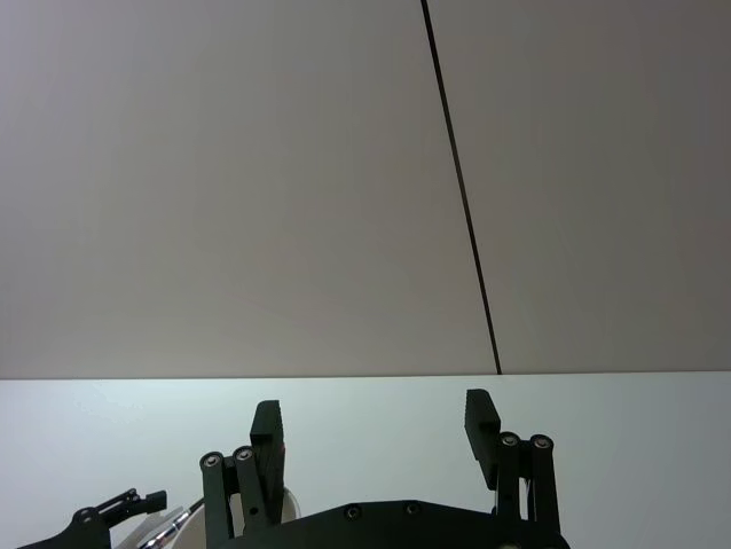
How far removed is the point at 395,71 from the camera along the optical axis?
0.364m

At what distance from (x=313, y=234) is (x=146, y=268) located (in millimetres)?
259

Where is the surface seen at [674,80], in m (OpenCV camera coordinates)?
(0.210, -0.132, 0.305)

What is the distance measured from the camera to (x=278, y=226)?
19.15 inches

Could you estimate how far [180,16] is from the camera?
15.56 inches

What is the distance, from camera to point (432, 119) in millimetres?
376

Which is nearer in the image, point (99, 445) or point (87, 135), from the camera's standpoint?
point (87, 135)

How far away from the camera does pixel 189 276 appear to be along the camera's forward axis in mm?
572

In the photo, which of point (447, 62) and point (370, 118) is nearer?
point (447, 62)

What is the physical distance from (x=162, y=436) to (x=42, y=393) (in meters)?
0.341

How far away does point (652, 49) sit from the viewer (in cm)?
30.0

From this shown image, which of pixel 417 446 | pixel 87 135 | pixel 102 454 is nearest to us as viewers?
pixel 417 446

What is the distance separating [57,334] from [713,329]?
34.94 inches

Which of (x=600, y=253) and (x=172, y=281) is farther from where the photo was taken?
(x=172, y=281)

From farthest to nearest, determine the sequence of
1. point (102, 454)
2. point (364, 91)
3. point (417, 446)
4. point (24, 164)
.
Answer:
point (102, 454) → point (24, 164) → point (417, 446) → point (364, 91)

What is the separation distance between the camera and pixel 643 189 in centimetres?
35.0

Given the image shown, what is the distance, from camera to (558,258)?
40.7 centimetres

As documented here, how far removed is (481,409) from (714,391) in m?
0.373

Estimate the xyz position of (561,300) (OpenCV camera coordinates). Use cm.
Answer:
(18.7, 2.5, 43.0)

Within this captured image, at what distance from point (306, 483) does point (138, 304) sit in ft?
1.166

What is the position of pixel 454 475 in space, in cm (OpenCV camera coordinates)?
(8.3, 18.7, 41.9)

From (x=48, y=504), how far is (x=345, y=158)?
0.561 metres

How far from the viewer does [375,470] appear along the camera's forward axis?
1.477 ft
